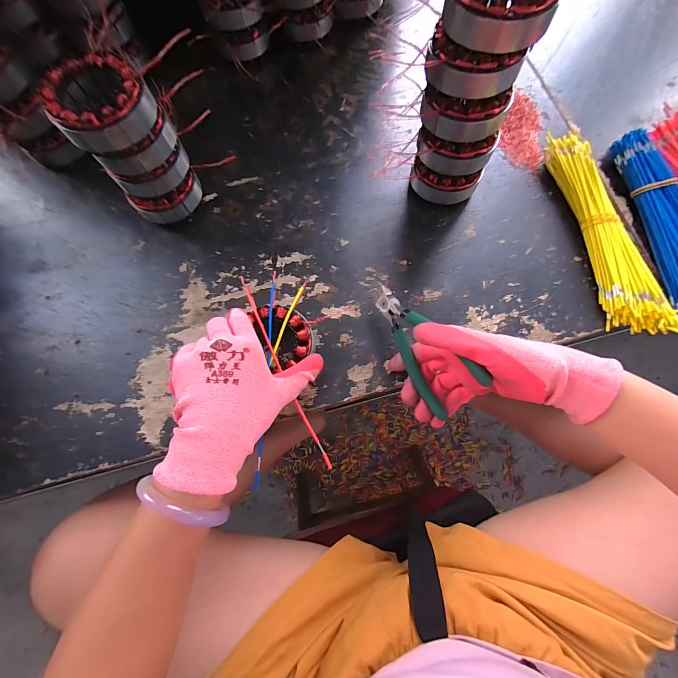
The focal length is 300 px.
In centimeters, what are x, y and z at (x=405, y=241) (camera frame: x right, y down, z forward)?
(8.5, -12.6, 38.8)

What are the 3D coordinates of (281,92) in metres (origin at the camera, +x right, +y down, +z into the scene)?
(-0.089, -0.385, 0.468)

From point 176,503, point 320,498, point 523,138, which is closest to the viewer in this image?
point 176,503

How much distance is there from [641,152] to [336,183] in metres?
0.384

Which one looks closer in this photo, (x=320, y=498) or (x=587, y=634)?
(x=587, y=634)

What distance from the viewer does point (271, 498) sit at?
81.6 centimetres

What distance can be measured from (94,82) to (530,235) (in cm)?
49.9

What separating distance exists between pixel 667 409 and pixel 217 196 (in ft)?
1.673

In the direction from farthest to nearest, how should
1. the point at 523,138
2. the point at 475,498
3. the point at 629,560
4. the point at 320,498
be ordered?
the point at 320,498 → the point at 475,498 → the point at 523,138 → the point at 629,560

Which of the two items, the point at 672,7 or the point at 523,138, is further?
the point at 672,7

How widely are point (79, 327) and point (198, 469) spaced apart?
0.929 ft

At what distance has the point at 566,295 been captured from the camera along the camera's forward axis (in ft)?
1.169

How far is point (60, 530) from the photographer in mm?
327

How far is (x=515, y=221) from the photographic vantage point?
0.386m

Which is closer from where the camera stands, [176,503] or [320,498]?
[176,503]

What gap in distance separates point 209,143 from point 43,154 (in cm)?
21.4

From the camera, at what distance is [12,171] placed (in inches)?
16.98

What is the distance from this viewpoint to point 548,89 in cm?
43.9

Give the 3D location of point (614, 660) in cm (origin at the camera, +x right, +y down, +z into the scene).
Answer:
(28.3, 33.0, 30.8)

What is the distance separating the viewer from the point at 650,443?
0.720 feet

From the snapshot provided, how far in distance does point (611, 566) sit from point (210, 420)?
0.452 metres

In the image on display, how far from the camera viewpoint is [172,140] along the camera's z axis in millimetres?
324

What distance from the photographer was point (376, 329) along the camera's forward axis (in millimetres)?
353
